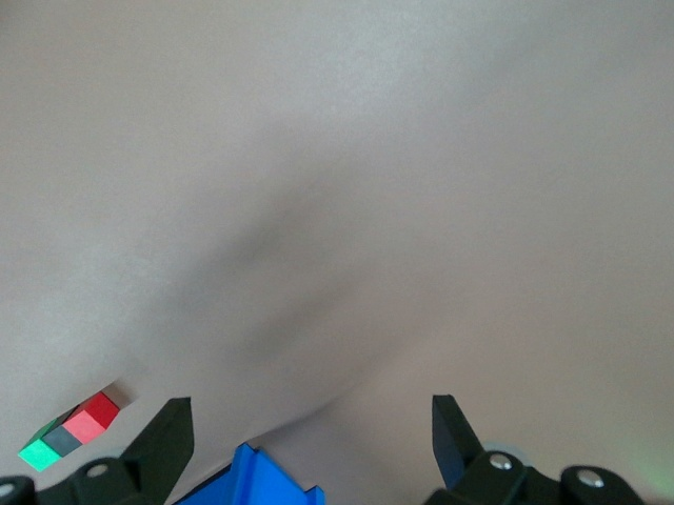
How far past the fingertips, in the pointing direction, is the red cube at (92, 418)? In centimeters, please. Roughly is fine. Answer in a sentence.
The approach-axis offset between the TCP and the red cube at (92, 418) is 28 centimeters.

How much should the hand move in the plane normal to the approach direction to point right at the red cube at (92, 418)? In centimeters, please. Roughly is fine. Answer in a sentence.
To center the red cube at (92, 418) on the tool axis, the gripper moves 27 centimeters left and 16 centimeters down.

